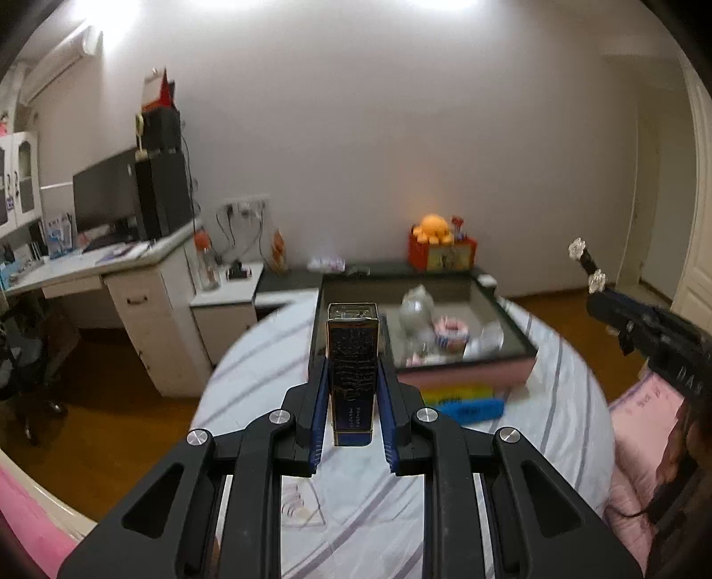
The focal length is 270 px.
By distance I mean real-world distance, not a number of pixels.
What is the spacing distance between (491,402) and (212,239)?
1.403 m

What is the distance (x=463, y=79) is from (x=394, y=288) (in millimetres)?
1398

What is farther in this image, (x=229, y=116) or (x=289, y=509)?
(x=229, y=116)

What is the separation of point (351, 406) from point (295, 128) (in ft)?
4.342

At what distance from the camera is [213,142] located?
1072 millimetres

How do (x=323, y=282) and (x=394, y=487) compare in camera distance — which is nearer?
(x=394, y=487)

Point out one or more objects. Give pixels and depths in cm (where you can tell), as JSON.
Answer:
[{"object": "yellow case", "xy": [459, 394], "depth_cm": 27.6}, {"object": "monitor", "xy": [107, 205]}, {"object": "white figurine", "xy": [416, 305], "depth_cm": 38.9}, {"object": "orange plush toy", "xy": [434, 227], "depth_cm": 124.2}]

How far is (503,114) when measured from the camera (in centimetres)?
116.2

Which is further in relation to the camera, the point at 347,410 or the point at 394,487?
the point at 394,487

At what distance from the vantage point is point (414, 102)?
111.5 cm

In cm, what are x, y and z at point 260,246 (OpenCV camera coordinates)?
(-45.2, -24.1, 135.8)

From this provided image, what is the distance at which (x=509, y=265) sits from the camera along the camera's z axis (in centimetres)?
163.8

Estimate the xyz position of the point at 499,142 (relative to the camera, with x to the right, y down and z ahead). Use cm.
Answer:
(88.2, -87.7, 124.7)

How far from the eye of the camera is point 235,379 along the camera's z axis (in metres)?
0.319

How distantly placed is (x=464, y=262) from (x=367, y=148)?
0.753 meters

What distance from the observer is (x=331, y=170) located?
1237 mm

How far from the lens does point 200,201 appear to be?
1.194 meters

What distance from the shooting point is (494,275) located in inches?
65.05
